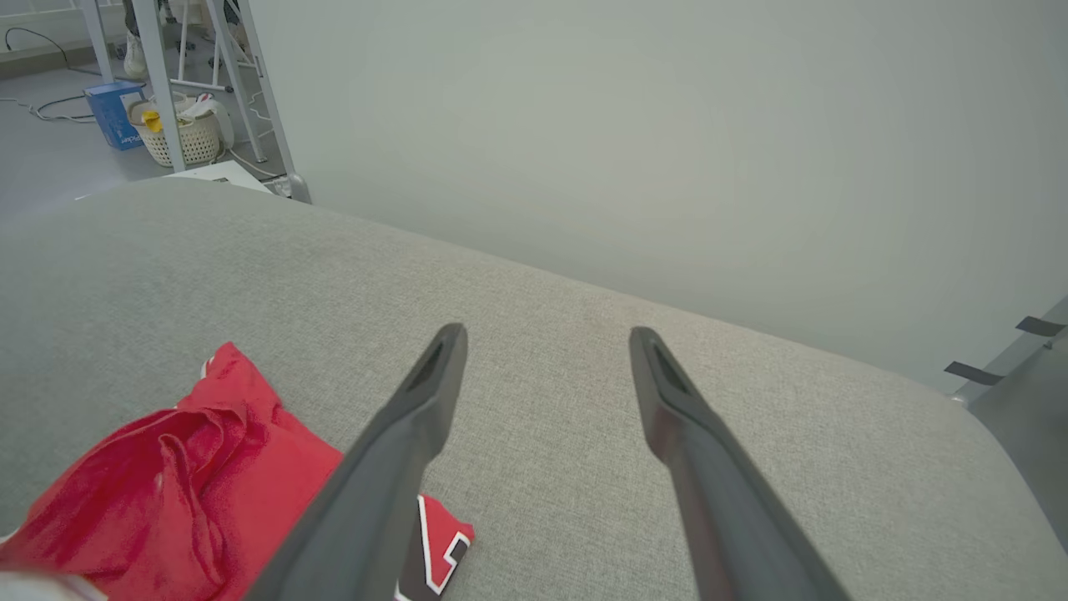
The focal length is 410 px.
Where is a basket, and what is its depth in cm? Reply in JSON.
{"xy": [198, 132], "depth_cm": 117.1}
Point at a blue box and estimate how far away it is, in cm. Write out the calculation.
Location: (109, 97)
Opposite edges: (111, 83), (127, 148)
Apparent span = √((127 - 111)² + (148 - 83)²) = 67 px
Real span ≈ 19.4 cm
Distance = focal length × real span / apparent span = 410 × 19.4 / 67 = 118.7 cm
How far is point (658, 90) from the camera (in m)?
0.441
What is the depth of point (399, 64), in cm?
55.0
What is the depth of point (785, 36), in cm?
37.3
